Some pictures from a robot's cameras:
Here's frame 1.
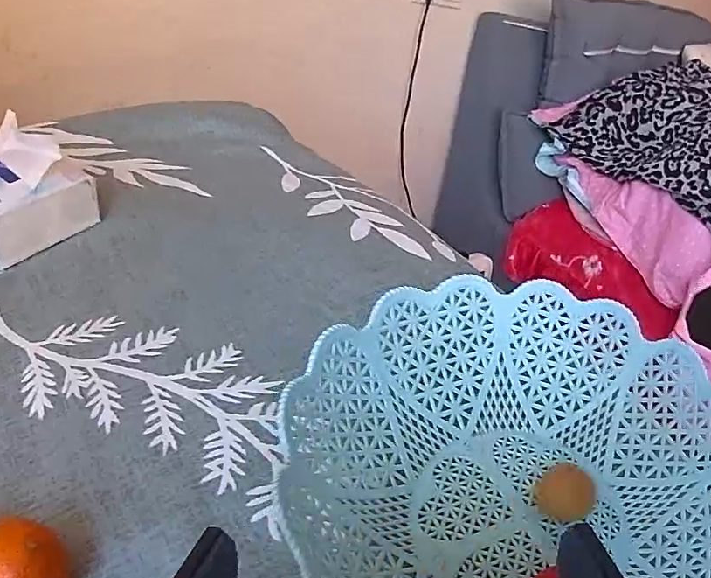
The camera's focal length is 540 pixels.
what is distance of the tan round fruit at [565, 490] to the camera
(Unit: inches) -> 8.5
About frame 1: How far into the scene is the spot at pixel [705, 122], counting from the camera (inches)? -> 46.7
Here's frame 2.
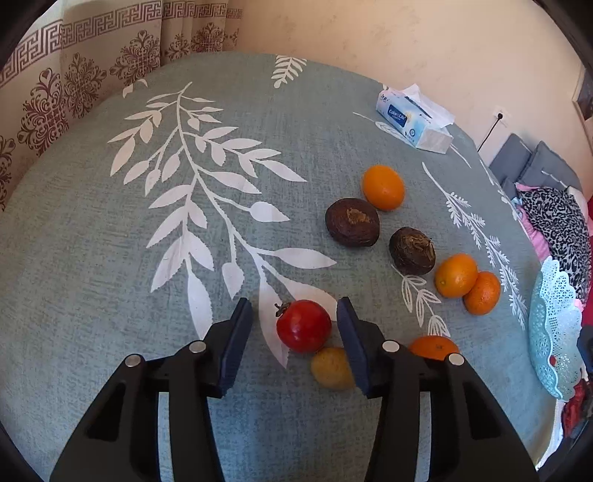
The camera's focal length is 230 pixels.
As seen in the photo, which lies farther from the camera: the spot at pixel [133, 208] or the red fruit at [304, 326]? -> spot at pixel [133, 208]
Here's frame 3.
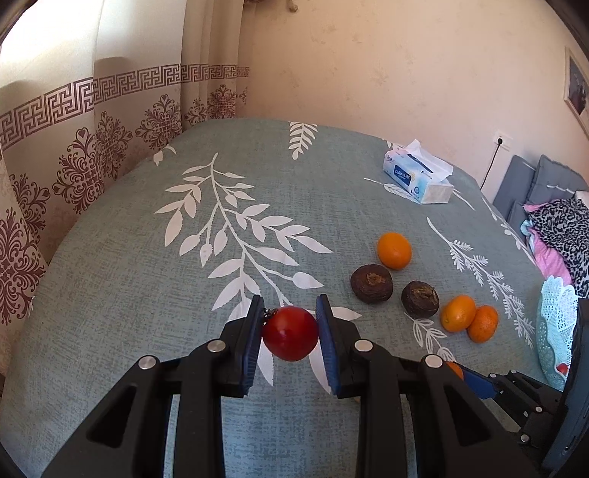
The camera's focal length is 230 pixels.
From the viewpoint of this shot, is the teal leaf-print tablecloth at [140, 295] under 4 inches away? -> nope
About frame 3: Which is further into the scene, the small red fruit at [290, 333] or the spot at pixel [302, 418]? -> spot at pixel [302, 418]
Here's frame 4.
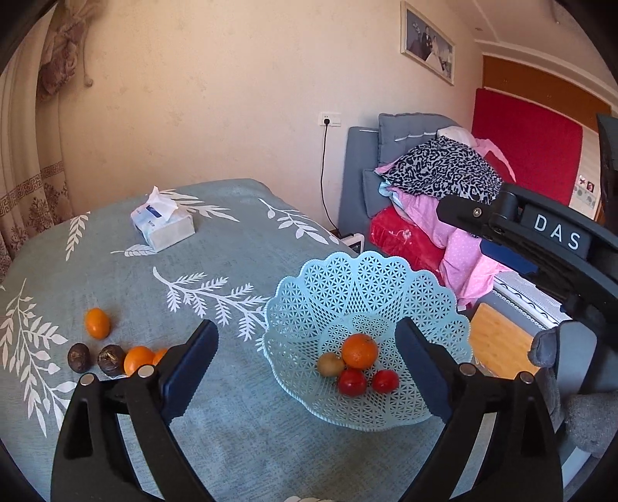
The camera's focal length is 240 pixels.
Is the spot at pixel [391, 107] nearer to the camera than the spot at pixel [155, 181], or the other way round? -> spot at pixel [155, 181]
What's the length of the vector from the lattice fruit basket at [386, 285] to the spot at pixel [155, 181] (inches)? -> 45.4
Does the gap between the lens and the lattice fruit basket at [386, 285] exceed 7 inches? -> yep
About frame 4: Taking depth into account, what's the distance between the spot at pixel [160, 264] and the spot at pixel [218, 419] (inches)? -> 10.5
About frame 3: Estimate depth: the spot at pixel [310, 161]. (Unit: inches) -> 16.2
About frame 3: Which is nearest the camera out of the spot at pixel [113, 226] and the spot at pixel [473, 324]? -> spot at pixel [473, 324]
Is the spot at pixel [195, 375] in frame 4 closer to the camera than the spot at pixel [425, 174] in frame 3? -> yep
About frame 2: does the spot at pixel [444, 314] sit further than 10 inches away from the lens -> nope
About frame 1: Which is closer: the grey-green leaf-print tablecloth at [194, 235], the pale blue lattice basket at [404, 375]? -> pale blue lattice basket
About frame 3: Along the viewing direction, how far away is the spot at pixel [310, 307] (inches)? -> 7.7
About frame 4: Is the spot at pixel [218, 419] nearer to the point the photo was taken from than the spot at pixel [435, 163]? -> yep
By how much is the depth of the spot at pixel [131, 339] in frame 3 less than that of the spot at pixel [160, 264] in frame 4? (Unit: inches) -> 7.8
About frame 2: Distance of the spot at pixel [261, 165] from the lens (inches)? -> 7.6
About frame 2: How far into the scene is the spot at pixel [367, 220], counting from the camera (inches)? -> 6.2
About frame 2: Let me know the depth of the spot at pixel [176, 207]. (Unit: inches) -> 5.9
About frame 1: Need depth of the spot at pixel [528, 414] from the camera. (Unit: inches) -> 10.3
